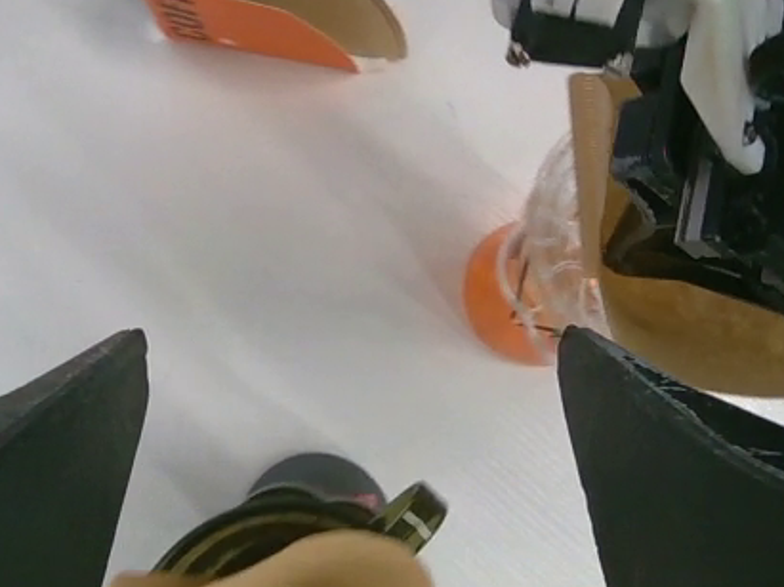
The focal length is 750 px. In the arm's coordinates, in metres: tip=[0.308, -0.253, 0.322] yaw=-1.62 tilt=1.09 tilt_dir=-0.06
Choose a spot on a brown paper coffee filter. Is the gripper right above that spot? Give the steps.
Brown paper coffee filter: at (718, 344)
Spot straight below the gripper: (358, 389)
Offset right in the image ≈ 0.121 m
Offset up in the image ≈ 0.007 m
Image right, in the arm's axes = (cos(yaw), sin(yaw)) = (cos(-1.62), sin(-1.62)) = (-0.049, -0.999)
Image up, in the arm's axes = (-sin(yaw), cos(yaw)) = (0.999, -0.049)
Move = offset right * image right + offset up * image up = 0.121 * (-0.049, -0.999) + 0.007 * (0.999, -0.049) = (0.001, -0.121) m
Target = tip + move = (0.308, -0.253) + (0.001, -0.121) = (0.309, -0.374) m
Length of the move = sqrt(0.001^2 + (-0.121)^2) = 0.121 m
Lined up (within 0.02 m)? 0.121 >= 0.02, so no
